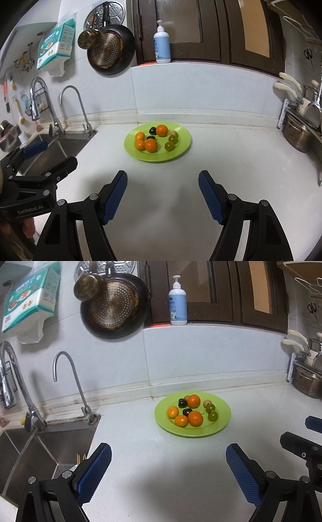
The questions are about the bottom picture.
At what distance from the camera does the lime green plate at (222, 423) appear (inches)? 13.2 inches
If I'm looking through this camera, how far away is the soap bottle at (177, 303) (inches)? 16.1 inches
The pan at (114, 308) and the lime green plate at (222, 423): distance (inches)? 17.3 inches
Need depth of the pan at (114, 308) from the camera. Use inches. 14.0 inches
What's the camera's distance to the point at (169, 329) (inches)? 17.5 inches
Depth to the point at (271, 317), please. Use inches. 19.2 inches
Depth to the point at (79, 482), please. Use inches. 2.4 inches
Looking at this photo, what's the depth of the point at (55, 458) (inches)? 12.0 inches
